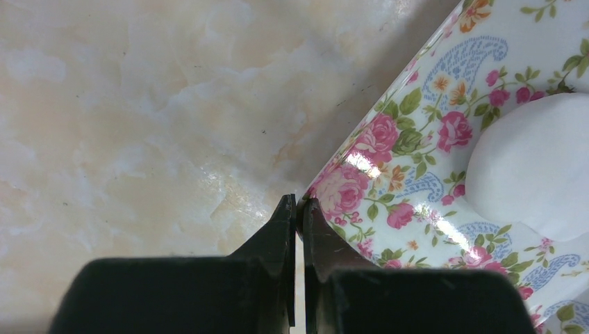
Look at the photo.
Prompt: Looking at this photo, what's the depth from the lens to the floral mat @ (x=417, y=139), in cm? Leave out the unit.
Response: 14.9

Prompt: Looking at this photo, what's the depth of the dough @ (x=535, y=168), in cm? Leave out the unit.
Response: 14.6

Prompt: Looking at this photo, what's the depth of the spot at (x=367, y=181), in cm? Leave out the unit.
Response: 15.5

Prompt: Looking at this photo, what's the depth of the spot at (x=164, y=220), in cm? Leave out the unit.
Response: 16.9

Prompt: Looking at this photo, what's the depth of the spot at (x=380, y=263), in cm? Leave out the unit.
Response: 17.6

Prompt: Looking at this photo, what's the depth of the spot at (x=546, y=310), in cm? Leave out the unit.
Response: 19.8

